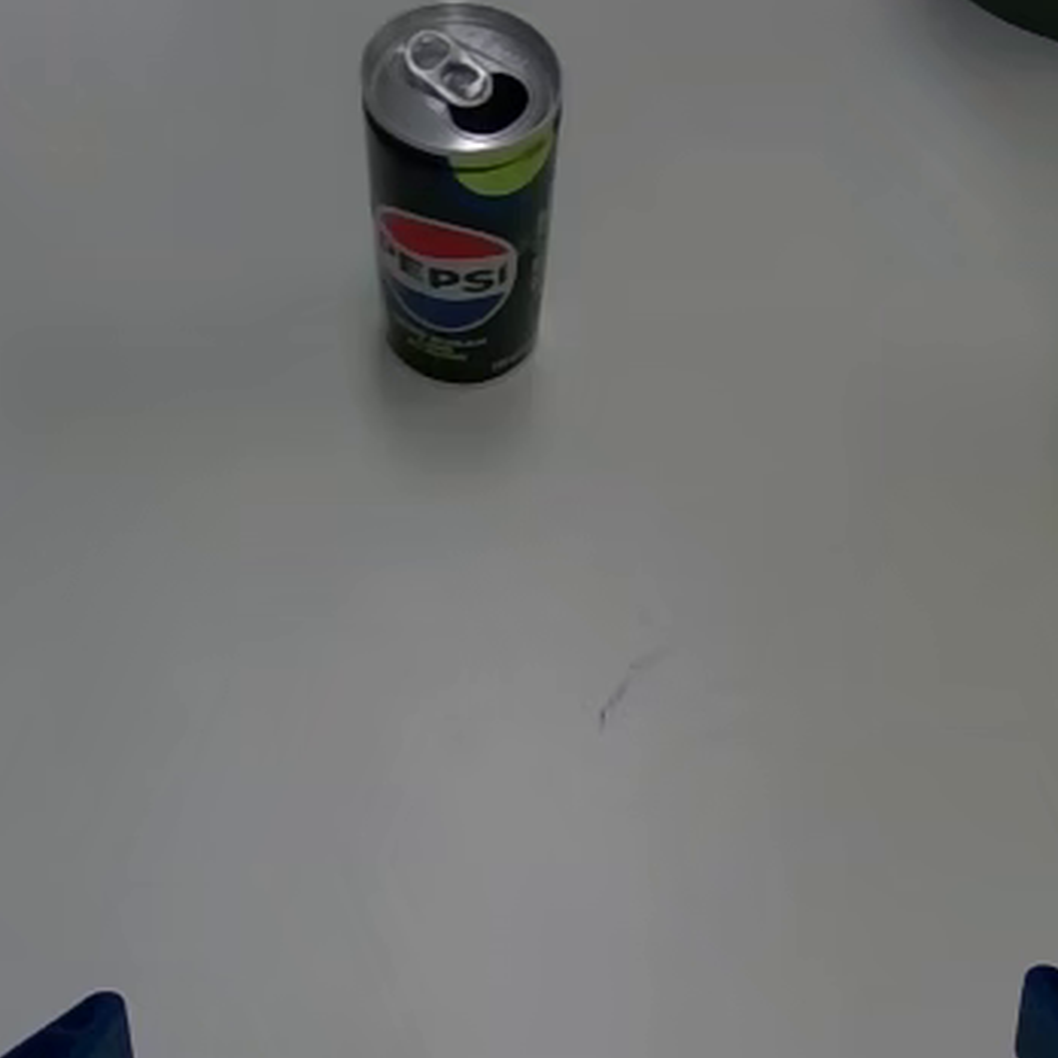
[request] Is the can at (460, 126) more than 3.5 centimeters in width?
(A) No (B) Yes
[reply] B
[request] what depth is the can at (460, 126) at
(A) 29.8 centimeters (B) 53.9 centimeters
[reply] A
